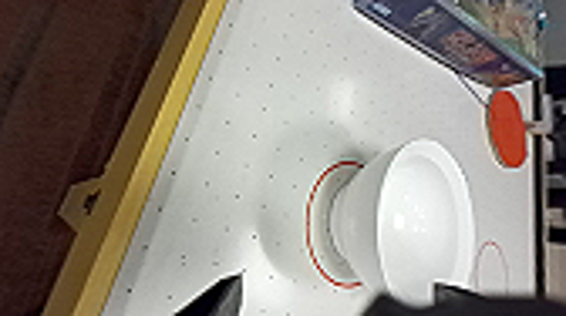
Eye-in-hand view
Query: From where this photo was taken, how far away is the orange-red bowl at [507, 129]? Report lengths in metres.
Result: Around 0.57 m.
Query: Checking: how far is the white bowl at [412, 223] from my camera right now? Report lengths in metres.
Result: Around 0.31 m.
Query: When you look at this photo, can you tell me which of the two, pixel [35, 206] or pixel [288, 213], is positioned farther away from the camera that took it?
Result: Pixel [35, 206].
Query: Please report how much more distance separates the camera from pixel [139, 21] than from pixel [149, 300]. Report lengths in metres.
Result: Around 0.78 m.
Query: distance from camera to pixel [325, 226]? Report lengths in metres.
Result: Around 0.29 m.
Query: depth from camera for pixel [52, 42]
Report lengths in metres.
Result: Around 0.84 m.
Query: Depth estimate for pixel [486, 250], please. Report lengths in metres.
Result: Around 0.49 m.
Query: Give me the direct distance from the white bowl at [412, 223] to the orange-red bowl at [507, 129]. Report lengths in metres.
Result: Around 0.41 m.
